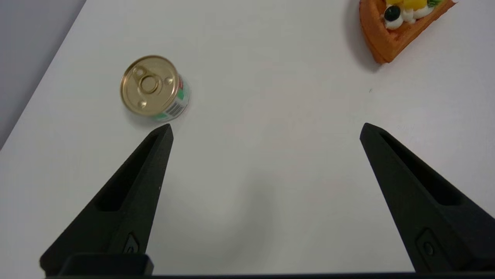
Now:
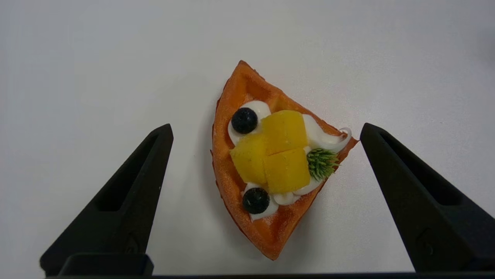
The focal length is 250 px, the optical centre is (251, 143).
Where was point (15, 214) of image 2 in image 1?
[239, 29]
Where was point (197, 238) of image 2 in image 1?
[339, 55]
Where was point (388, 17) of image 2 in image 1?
out of view
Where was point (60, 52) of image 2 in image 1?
out of view
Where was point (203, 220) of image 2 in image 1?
[343, 46]
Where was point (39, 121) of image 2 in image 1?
out of view
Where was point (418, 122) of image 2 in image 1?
out of view
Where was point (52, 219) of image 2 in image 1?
[257, 34]
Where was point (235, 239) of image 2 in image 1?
[362, 58]
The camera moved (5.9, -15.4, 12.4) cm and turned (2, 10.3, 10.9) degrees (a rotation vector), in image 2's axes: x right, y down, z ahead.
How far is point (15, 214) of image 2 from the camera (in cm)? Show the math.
In image 1: (239, 29)
Lens distortion: small
Corrected for the turn = (239, 29) rotated by (-2, -10.3, -10.9) degrees = (173, 45)
Shift in y = 45 - 214 = -169 px
Pixels from centre = 45 - 143 = -98 px
Depth = (focal length * move down - pixels from centre * move ahead) / shift = (250 * (-15.4) - (-98) * 12.4) / (-169) = (-3850 - (-1215.2)) / (-169) = -2634.8 / (-169) = 15.6 cm
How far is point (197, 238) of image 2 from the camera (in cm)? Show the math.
In image 1: (339, 55)
Lens distortion: small
Corrected for the turn = (339, 55) rotated by (-2, -10.3, -10.9) degrees = (274, 58)
Shift in y = 58 - 238 = -180 px
Pixels from centre = 58 - 143 = -85 px
Depth = (focal length * move down - pixels from centre * move ahead) / shift = (250 * (-15.4) - (-85) * 12.4) / (-180) = (-3850 - (-1054)) / (-180) = -2796 / (-180) = 15.5 cm
